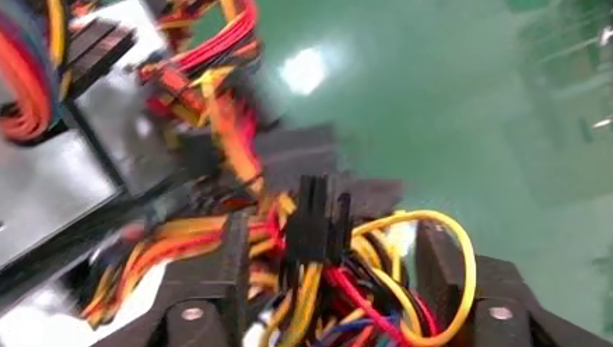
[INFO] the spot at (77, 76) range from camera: 21.0 centimetres
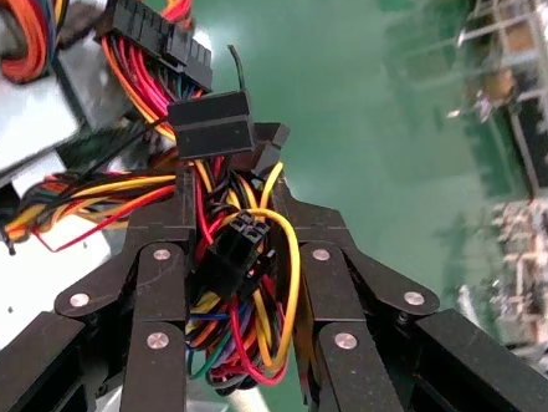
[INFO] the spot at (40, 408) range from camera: 8.4 centimetres
